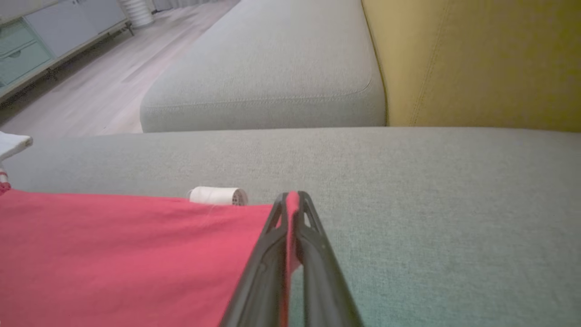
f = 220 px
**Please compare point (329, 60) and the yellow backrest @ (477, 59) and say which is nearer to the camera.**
yellow backrest @ (477, 59)

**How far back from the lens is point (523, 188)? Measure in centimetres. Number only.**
19.2

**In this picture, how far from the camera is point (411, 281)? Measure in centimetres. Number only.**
15.2

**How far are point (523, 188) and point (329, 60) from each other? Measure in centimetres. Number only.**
40.1

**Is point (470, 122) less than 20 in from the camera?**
yes

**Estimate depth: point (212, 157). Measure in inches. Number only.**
10.9

